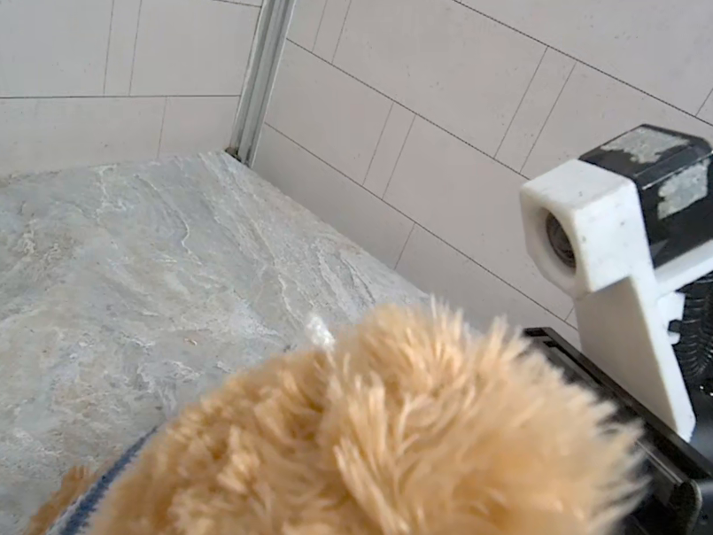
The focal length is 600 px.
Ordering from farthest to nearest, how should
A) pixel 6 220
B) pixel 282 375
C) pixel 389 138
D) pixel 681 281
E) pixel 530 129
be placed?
1. pixel 389 138
2. pixel 530 129
3. pixel 6 220
4. pixel 681 281
5. pixel 282 375

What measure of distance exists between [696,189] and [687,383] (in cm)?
8.0

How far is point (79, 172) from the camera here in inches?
28.13

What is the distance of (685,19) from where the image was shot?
645mm

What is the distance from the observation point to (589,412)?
0.09 meters

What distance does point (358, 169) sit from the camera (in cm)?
88.4

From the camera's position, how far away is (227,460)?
8.8cm

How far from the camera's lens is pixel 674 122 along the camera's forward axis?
66.7 cm

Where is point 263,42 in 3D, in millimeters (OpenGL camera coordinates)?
(-142, 306, -904)

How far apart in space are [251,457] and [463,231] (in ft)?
2.46

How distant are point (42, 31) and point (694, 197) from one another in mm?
675

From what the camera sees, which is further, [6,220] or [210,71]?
[210,71]

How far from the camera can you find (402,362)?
0.311ft

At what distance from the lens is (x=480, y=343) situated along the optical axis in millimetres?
100

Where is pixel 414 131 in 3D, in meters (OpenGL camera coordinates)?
(0.075, 0.168, -0.826)

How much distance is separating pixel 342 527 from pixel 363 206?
820 mm

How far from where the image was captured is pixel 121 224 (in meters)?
0.66

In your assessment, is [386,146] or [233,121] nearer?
[386,146]

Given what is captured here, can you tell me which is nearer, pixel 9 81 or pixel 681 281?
pixel 681 281

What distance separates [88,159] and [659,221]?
740mm

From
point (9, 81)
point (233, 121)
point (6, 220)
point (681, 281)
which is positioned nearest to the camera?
point (681, 281)

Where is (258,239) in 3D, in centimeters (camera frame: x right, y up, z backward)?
(-12.4, 2.8, -73.5)

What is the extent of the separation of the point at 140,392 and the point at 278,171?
549 millimetres
